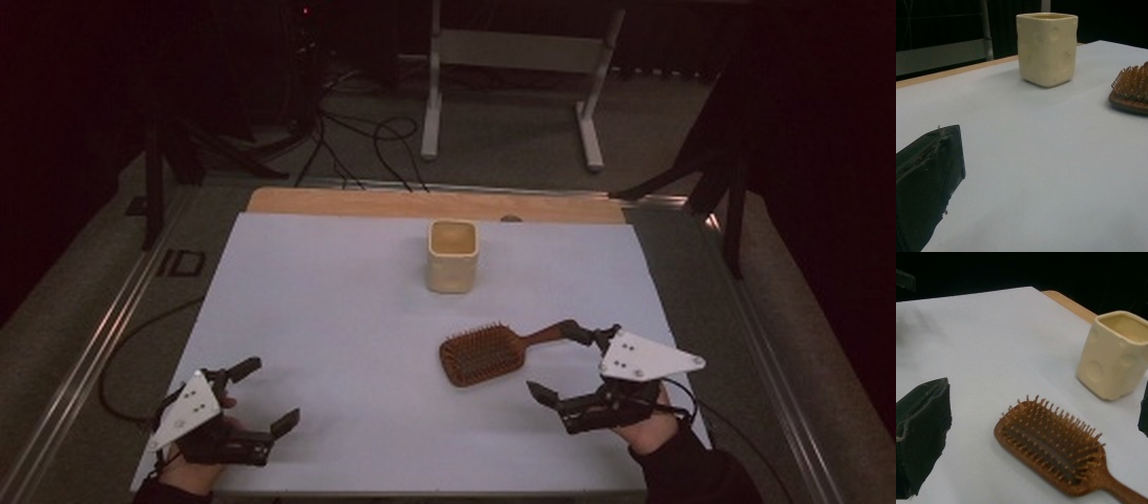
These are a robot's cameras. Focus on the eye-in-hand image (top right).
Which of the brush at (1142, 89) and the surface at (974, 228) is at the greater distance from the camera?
brush at (1142, 89)
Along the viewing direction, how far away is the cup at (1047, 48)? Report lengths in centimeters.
35.1
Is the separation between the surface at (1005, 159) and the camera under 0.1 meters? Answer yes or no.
no
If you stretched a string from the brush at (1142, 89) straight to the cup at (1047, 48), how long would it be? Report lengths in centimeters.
15.4
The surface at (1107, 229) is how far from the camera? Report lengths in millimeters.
161
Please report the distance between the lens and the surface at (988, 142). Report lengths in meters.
0.266
